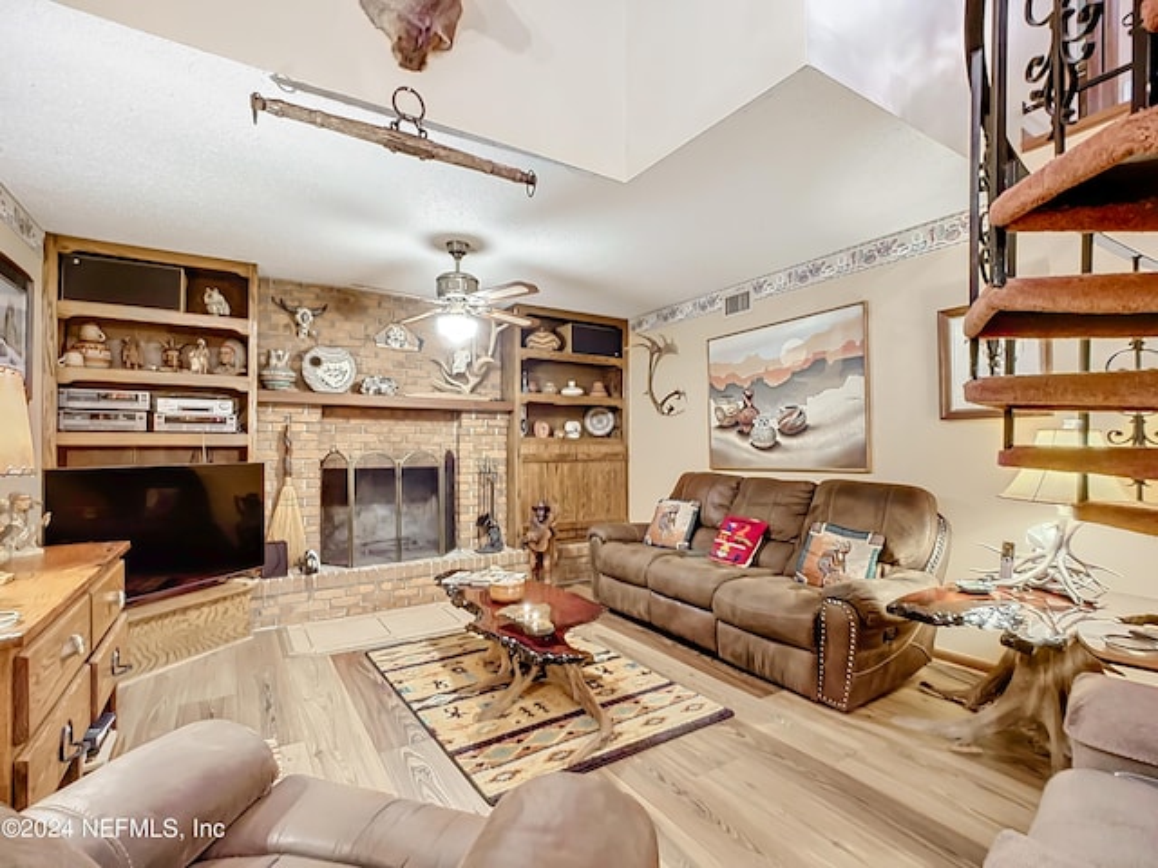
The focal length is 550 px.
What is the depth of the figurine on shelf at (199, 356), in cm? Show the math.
Edge pixels: (198, 338), (198, 373)
Real span: about 24.1 cm
Apparent span = 373 - 338 = 35 px
Distance = focal length * real span / apparent span = 550 * 24.1 / 35 = 378.7 cm
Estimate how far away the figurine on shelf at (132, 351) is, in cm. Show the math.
Edge pixels: (129, 336), (132, 369)
Real span: about 22.3 cm
Apparent span = sqrt((132 - 129)^2 + (369 - 336)^2) = 33 px
Distance = focal length * real span / apparent span = 550 * 22.3 / 33 = 371.7 cm
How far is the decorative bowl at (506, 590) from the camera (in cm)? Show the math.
Edge pixels: (488, 594), (525, 590)
Real span: about 19.3 cm
Apparent span = sqrt((525 - 488)^2 + (594 - 590)^2) = 37 px
Distance = focal length * real span / apparent span = 550 * 19.3 / 37 = 286.9 cm
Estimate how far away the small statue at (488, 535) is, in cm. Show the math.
Edge pixels: (489, 513), (489, 553)
Real span: about 35.2 cm
Apparent span = 553 - 513 = 40 px
Distance = focal length * real span / apparent span = 550 * 35.2 / 40 = 484.0 cm
